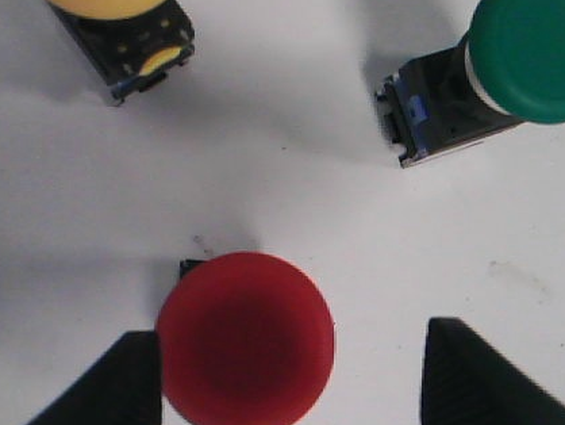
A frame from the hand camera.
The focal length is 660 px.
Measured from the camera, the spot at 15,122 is 8.8 inches away.
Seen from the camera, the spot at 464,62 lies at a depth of 6.8 inches.
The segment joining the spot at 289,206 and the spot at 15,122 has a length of 3.7 inches.
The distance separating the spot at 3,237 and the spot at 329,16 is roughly 5.3 inches.
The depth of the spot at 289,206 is 9.1 inches.
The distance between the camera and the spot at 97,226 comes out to 8.8 inches.
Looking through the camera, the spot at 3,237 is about 8.6 inches away.
